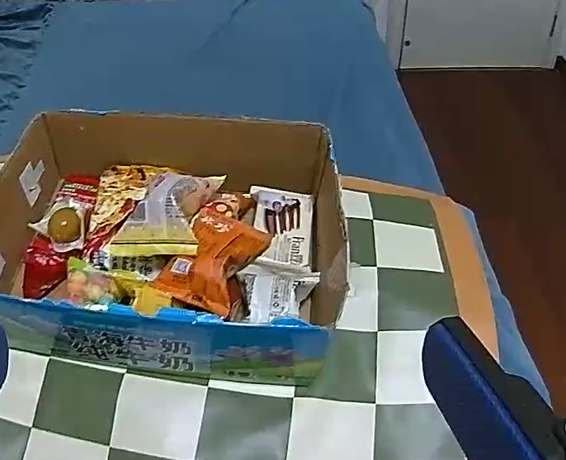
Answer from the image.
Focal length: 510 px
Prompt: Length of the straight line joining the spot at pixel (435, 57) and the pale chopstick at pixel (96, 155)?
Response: This image doesn't seem to have a pale chopstick in it.

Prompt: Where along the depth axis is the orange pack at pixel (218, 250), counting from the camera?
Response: Approx. 0.48 m.

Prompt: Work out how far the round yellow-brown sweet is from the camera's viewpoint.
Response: Approx. 0.52 m.

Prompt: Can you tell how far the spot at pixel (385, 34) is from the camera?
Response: Approx. 2.01 m.

